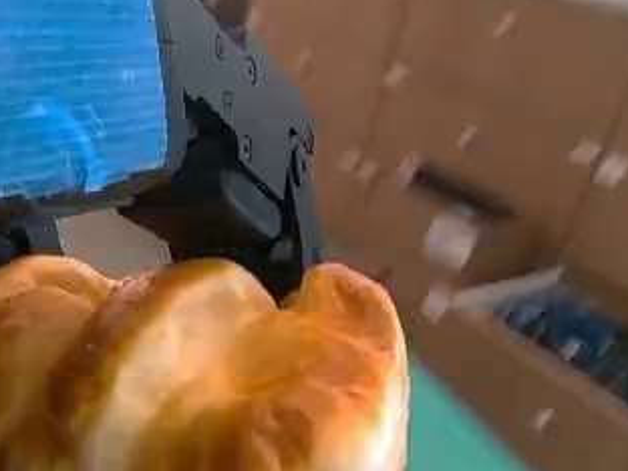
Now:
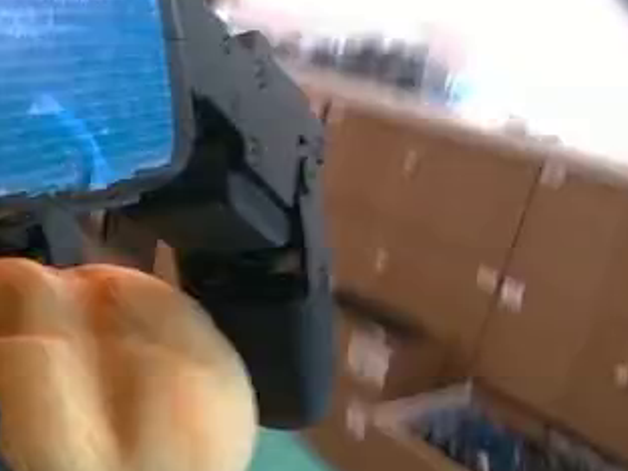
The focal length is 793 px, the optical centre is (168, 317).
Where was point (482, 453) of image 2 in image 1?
[568, 338]
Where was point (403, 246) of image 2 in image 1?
[494, 119]
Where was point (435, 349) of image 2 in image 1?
[524, 228]
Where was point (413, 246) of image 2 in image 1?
[505, 119]
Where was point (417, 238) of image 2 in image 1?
[510, 110]
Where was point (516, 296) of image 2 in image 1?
[615, 173]
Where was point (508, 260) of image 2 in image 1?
[611, 133]
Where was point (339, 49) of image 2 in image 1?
out of view
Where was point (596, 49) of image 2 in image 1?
out of view
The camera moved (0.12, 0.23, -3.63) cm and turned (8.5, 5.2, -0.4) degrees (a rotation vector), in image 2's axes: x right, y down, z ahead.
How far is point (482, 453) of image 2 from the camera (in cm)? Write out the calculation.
Same point in image 1: (568, 338)
Lens distortion: small
With the camera's turn undone = (568, 338) rotated by (-8.5, -5.2, 0.4) degrees = (486, 456)
Parallax in x = 486 - 482 = 4 px, too small to triangulate
Estimated depth ~ 158.9 cm
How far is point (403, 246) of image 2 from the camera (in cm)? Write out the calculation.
Same point in image 1: (494, 119)
Lens distortion: small
With the camera's turn undone = (494, 119) rotated by (-8.5, -5.2, 0.4) degrees = (407, 247)
Parallax in x = 407 - 403 = 4 px, too small to triangulate
Estimated depth ~ 196.9 cm
